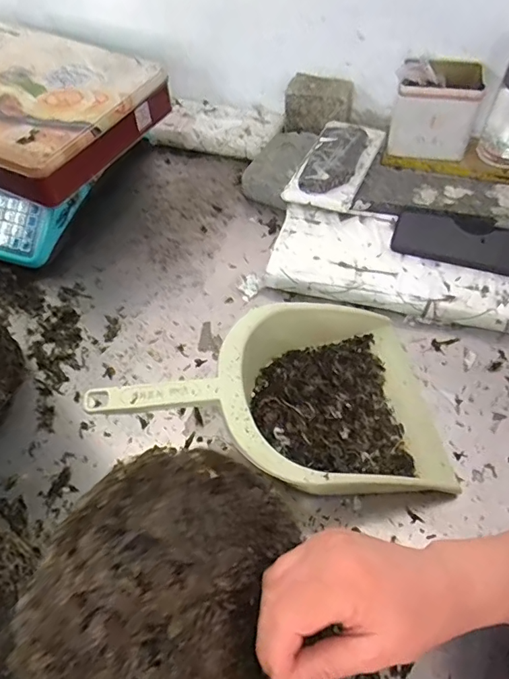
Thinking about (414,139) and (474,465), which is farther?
(414,139)

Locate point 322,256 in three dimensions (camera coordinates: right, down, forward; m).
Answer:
(0.094, -0.115, 0.660)

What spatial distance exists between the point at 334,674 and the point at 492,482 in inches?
12.23

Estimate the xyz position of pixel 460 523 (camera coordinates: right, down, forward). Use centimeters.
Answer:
(20.2, 18.0, 46.8)

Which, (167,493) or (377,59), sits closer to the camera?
(167,493)

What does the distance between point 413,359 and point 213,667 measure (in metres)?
0.420

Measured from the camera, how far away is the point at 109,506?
266mm

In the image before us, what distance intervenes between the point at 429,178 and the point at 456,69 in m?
0.177

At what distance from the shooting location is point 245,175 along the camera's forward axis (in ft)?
2.532

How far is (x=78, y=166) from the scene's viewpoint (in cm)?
61.8

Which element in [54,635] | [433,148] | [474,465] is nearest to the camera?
[54,635]

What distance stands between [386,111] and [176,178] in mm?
380

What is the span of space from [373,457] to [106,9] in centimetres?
91.3

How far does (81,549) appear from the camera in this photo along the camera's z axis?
25.0 cm

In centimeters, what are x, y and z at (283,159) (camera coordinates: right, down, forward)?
(4.8, -29.2, 77.8)

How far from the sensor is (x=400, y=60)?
721 mm

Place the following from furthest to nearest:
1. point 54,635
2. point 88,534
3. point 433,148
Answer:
point 433,148
point 88,534
point 54,635

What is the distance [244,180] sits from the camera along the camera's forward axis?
0.768 m

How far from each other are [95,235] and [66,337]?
7.79 inches

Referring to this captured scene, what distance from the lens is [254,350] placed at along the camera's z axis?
1.878ft

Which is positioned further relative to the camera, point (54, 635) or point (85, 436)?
point (85, 436)

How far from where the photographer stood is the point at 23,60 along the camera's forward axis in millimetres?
730

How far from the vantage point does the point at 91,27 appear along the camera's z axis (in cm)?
91.2
